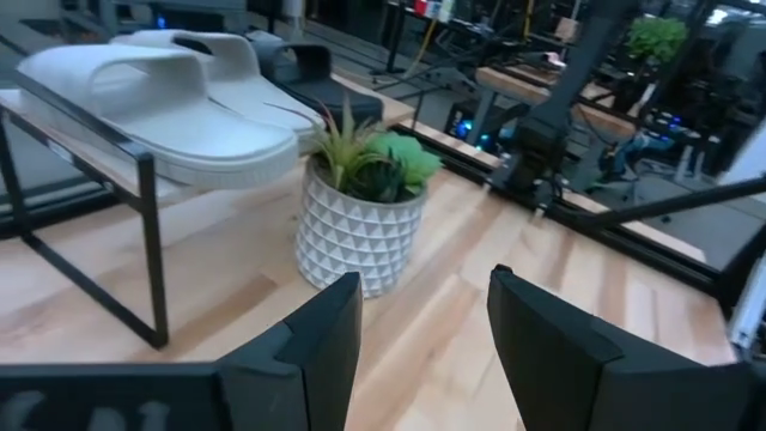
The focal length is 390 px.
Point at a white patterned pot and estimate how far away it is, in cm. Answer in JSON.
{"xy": [354, 232], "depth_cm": 38.0}
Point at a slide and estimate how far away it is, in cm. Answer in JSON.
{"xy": [137, 84], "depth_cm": 28.9}
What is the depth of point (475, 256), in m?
0.562
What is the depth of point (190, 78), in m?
0.323
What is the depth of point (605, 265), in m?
0.632
